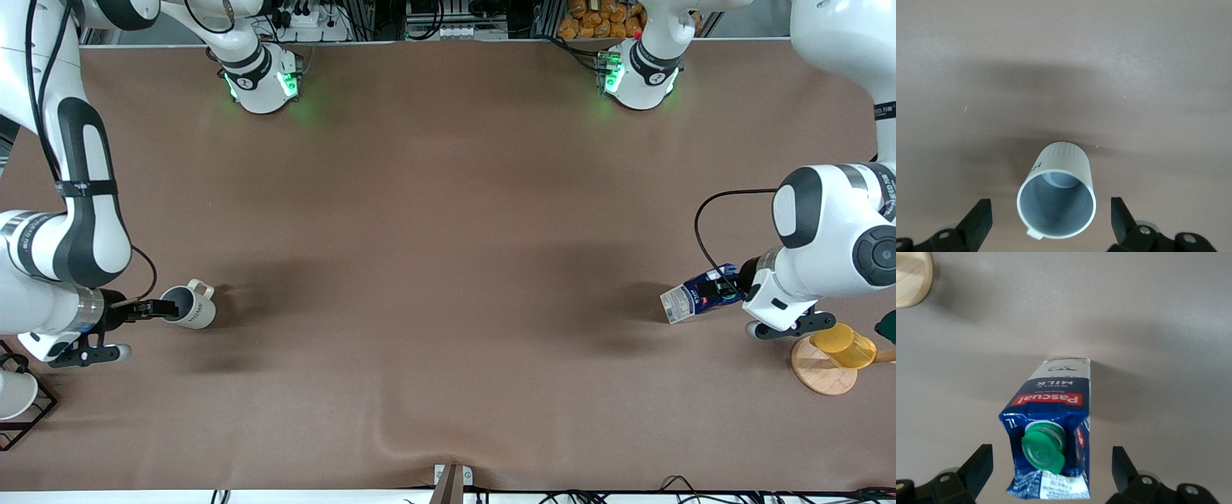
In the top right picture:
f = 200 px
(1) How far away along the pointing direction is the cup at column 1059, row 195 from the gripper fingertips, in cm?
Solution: 12 centimeters forward.
